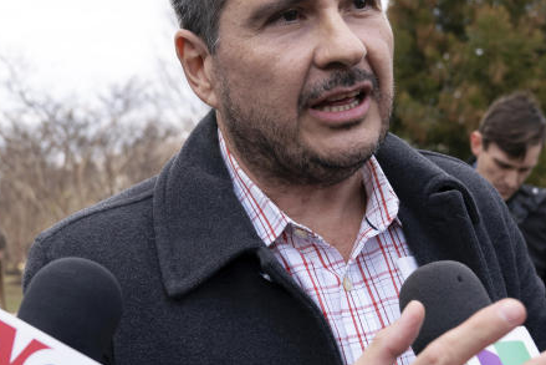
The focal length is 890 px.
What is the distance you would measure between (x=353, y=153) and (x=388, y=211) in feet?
0.63

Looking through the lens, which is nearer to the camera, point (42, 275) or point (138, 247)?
point (42, 275)

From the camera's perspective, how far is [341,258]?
6.56 feet

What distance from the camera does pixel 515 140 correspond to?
4.45 m

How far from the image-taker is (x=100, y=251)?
73.3 inches

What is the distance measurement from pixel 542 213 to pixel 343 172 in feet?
9.62

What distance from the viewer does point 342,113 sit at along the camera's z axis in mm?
1963

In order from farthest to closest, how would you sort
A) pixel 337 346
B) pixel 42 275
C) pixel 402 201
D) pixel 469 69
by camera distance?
pixel 469 69, pixel 402 201, pixel 337 346, pixel 42 275

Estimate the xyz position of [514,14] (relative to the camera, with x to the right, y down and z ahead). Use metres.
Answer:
(2.58, -1.80, 9.42)

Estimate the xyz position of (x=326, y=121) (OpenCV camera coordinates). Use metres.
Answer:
(0.12, -0.13, 1.96)

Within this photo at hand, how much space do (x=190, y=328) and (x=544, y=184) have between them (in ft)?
24.1

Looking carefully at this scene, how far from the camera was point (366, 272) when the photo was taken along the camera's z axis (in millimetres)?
2004

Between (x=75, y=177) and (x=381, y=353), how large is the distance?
21.1 meters

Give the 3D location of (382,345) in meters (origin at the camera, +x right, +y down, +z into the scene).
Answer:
(0.14, 0.21, 1.15)

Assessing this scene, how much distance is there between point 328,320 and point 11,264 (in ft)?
92.0

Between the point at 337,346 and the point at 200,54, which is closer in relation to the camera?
the point at 337,346

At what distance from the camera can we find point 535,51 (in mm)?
9108

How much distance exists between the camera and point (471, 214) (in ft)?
6.67

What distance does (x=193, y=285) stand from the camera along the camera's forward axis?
1.75m

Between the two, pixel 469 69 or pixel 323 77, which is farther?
pixel 469 69

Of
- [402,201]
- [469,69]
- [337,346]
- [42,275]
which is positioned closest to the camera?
[42,275]

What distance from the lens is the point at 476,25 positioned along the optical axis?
8.95m

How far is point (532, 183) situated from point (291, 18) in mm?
7078
